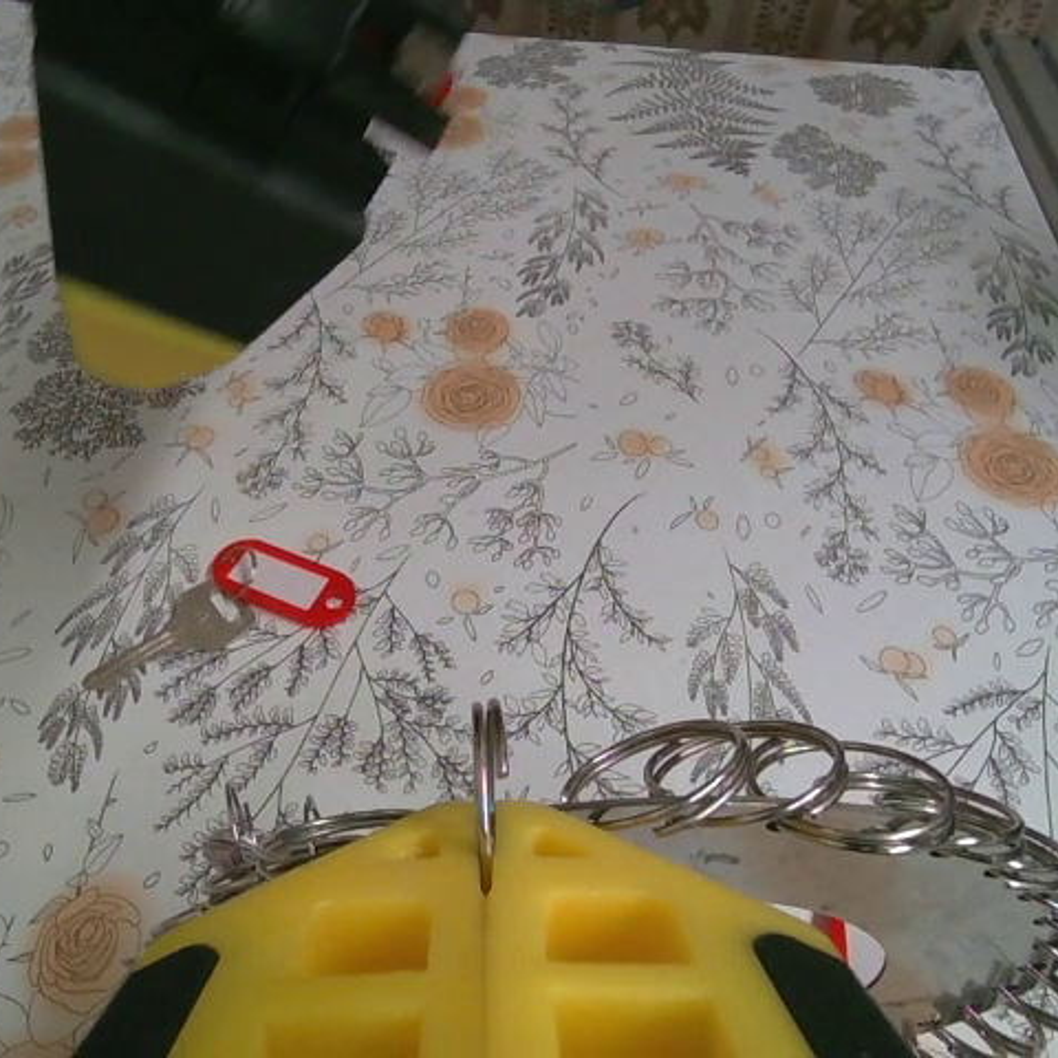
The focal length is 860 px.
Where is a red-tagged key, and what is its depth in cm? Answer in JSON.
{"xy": [263, 574], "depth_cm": 28.2}
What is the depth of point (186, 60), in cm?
14.3
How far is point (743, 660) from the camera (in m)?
0.262
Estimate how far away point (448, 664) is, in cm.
26.1
